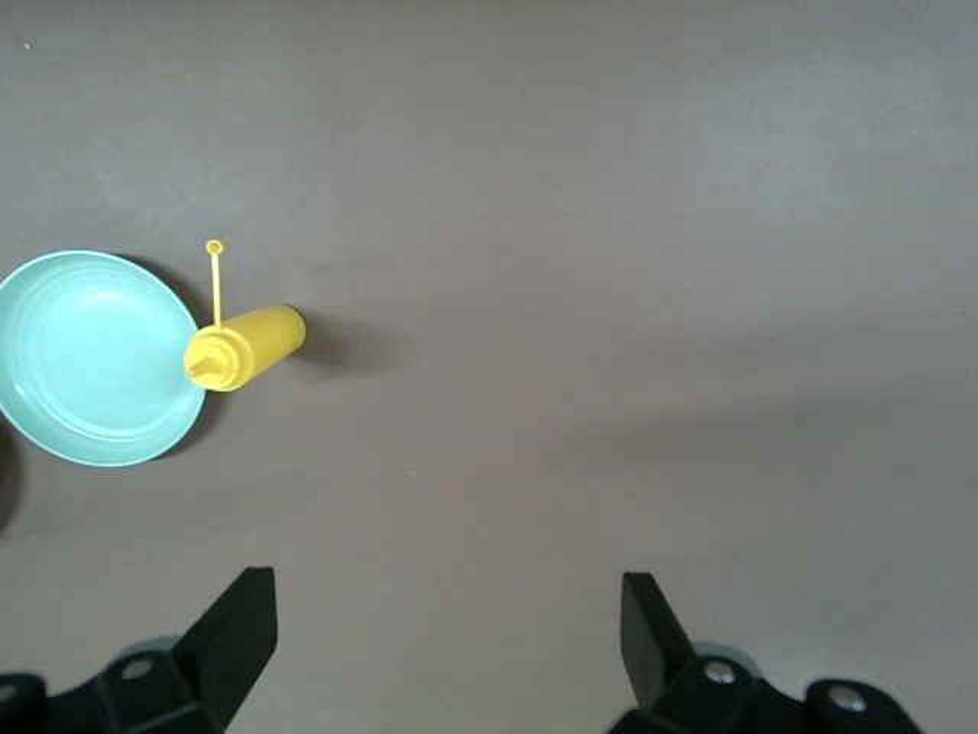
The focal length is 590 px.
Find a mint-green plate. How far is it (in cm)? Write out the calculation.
Pixel: (97, 389)
Opposite edges: (102, 253), (102, 465)
Span in the image = 465 - 253 = 212 px
Physical span ~ 19.7 cm
Depth = focal length * physical span / span in the image = 590 * 19.7 / 212 = 54.8 cm
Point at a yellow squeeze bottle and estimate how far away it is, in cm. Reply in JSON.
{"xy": [229, 352], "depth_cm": 40.6}
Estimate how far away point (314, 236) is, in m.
0.535
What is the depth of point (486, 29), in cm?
50.4
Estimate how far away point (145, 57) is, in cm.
50.1
